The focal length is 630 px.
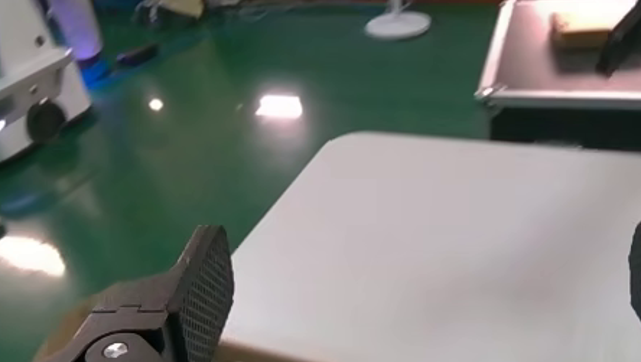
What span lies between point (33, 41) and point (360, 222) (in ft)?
7.902

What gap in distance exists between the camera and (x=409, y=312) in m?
0.558

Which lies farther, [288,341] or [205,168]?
[205,168]

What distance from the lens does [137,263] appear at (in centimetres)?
196.5

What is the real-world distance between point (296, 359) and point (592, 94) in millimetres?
1222

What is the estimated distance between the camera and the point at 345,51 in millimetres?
3269

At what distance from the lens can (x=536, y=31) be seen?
5.973ft

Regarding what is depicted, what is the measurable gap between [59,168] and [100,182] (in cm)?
22.2

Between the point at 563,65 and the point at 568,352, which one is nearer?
the point at 568,352

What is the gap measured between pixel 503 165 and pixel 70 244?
1.692 metres

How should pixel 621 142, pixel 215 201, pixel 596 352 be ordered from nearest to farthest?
pixel 596 352 < pixel 621 142 < pixel 215 201

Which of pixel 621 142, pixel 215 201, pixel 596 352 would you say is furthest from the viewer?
pixel 215 201

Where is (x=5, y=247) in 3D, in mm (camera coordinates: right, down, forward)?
(-984, 213, 2080)

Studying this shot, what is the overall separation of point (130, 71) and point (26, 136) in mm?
758

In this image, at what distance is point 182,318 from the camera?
125 mm

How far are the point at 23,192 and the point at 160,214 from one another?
0.548 m

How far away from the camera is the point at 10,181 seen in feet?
7.965

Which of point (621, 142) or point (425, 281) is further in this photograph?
point (621, 142)

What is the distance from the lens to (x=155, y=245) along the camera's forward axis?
2032mm

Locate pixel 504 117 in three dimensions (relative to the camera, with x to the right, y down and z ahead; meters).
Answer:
(0.458, -0.157, 1.528)

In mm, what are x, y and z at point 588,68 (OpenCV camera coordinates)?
(690, -291, 1565)

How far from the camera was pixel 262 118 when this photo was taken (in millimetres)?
2712

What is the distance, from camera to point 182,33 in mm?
3647
